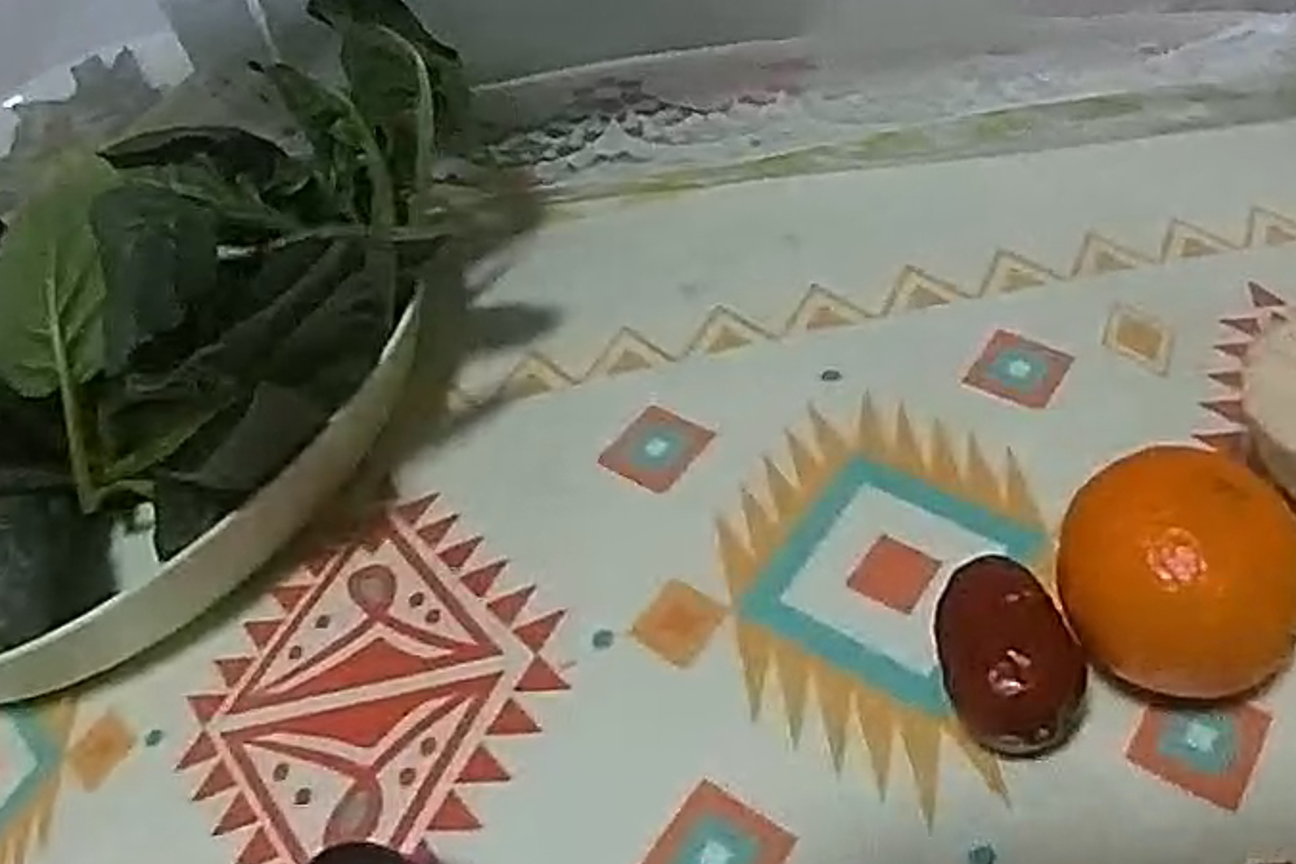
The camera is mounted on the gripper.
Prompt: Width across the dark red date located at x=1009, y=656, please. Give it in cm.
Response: 1.9 centimetres

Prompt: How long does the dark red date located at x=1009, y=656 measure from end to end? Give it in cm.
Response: 2.9 centimetres

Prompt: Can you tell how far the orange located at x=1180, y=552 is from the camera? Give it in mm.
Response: 150 millimetres

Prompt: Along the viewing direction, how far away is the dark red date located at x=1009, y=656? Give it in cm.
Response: 15.8 centimetres

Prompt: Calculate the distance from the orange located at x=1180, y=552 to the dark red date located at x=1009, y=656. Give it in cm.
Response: 2.7 centimetres

